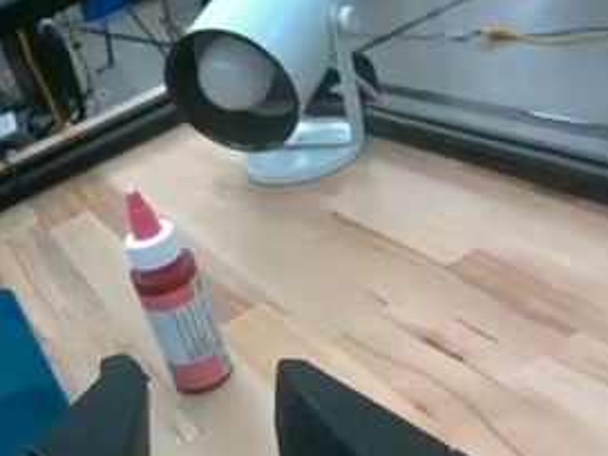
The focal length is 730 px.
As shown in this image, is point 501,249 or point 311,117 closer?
point 501,249

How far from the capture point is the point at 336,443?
3.21 inches

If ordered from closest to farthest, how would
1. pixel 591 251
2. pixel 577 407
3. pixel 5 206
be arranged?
pixel 577 407 < pixel 591 251 < pixel 5 206

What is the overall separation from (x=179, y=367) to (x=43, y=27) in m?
1.64

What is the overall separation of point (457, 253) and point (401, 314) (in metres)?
0.06

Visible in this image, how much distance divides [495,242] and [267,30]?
20.8 centimetres

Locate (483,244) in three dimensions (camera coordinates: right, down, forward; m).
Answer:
(0.102, 0.011, 0.464)

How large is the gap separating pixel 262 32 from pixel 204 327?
23.0 cm

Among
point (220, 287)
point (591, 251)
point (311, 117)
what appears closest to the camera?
point (591, 251)

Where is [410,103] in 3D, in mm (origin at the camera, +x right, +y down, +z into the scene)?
(82, -102, 639)

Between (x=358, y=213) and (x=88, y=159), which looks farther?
(x=88, y=159)

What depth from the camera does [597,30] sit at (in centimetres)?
310.9

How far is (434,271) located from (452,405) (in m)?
0.11

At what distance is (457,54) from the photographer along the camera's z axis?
338.6cm

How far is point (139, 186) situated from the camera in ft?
2.21

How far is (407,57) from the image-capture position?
3521mm

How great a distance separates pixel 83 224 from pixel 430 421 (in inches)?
15.47

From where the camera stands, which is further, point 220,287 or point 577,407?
point 220,287

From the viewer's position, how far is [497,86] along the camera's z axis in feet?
9.83

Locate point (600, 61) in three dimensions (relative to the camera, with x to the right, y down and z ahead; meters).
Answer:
(1.040, -0.600, 2.949)

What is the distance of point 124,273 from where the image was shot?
1.760 ft

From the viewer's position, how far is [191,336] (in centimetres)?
37.9

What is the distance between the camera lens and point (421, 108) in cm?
62.4
